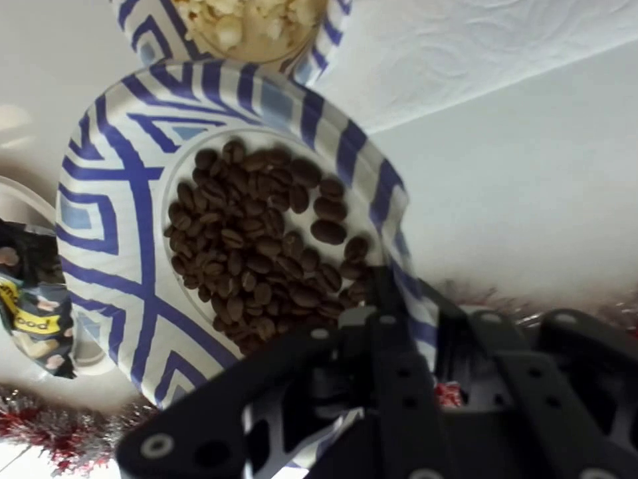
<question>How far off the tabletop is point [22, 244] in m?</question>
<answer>0.044 metres.</answer>
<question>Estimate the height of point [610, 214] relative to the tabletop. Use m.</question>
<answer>0.000 metres.</answer>
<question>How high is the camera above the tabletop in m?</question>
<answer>0.254 metres.</answer>
